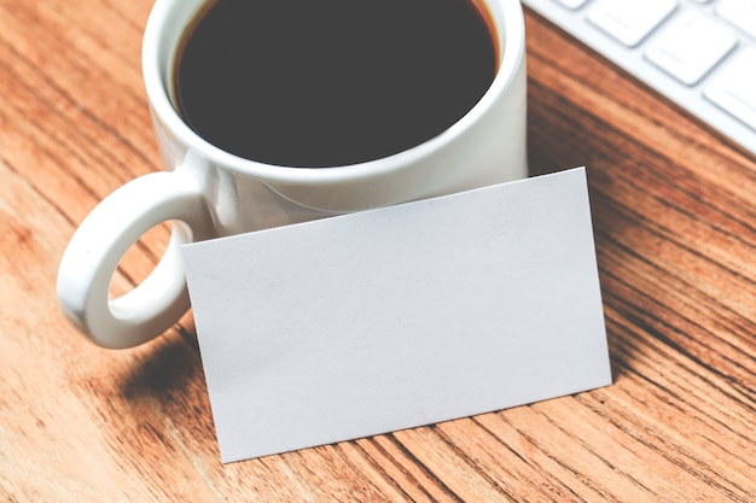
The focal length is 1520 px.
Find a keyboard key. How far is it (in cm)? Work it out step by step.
Position in the image: (690, 47)
Opposite edges: (650, 60), (731, 34)
Size in the image = sqrt((731 - 650)^2 + (60 - 34)^2) = 85 px
Real size: about 2.1 cm
Depth = focal length * real size / size in the image = 1520 * 2.1 / 85 = 37.6 cm
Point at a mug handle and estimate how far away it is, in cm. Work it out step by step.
Position in the image: (111, 249)
Opposite edges: (89, 338), (180, 170)
Size in the image = sqrt((180 - 89)^2 + (338 - 170)^2) = 191 px
Real size: about 4.0 cm
Depth = focal length * real size / size in the image = 1520 * 4.0 / 191 = 31.8 cm
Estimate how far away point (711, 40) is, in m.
0.378
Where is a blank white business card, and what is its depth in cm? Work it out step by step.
Position in the image: (397, 316)
Opposite edges: (202, 360), (597, 273)
Size in the image = sqrt((597 - 202)^2 + (360 - 273)^2) = 404 px
Real size: about 8.8 cm
Depth = focal length * real size / size in the image = 1520 * 8.8 / 404 = 33.1 cm
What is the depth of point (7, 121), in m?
0.411
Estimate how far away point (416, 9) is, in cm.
34.6
